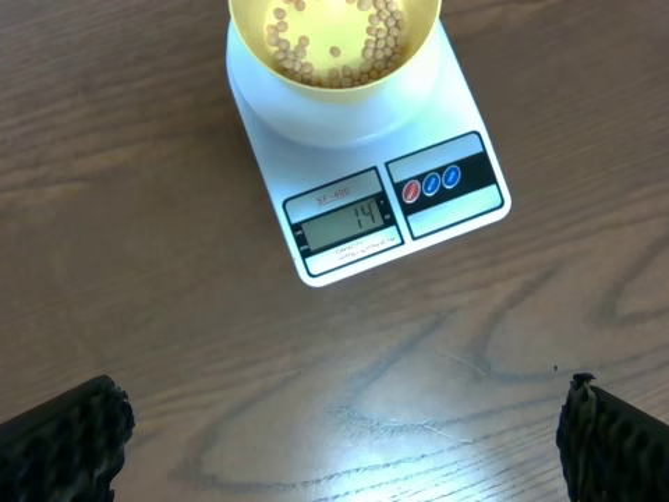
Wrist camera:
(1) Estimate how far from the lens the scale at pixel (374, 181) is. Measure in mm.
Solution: 302
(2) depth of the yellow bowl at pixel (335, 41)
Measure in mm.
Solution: 292
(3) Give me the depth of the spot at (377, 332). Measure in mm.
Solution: 313
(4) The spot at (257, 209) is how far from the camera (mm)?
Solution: 326
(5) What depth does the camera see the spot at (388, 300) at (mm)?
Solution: 315
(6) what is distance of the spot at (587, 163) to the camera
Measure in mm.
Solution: 319
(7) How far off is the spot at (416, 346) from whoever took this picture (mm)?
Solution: 311
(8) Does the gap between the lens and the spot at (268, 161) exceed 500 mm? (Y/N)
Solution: N.
